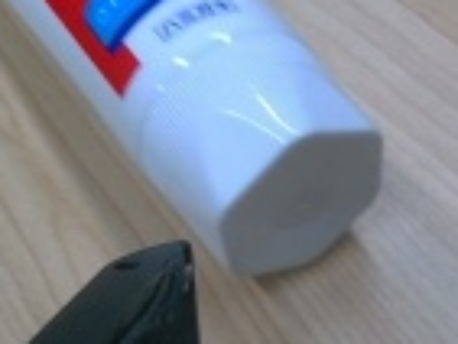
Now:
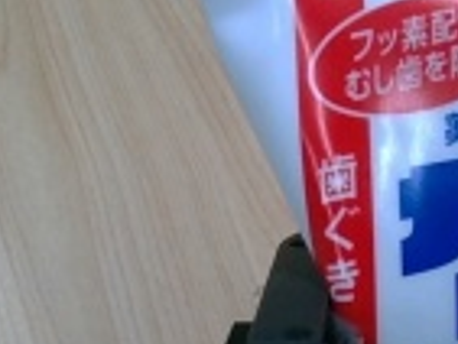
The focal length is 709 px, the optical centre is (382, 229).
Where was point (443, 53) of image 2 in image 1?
moved
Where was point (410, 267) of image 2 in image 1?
moved
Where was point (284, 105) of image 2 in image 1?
moved
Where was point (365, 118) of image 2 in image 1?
moved
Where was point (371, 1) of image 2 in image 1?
moved
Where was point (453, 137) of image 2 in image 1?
moved
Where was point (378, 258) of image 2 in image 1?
moved
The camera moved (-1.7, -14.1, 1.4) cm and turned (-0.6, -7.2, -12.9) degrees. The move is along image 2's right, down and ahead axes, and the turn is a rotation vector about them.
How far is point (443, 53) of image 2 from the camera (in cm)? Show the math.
In image 1: it moved, so can't triangulate
Depth by eye ≈ 7.0 cm
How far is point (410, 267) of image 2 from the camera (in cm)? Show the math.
In image 1: it moved, so can't triangulate
Depth by eye ≈ 7.9 cm
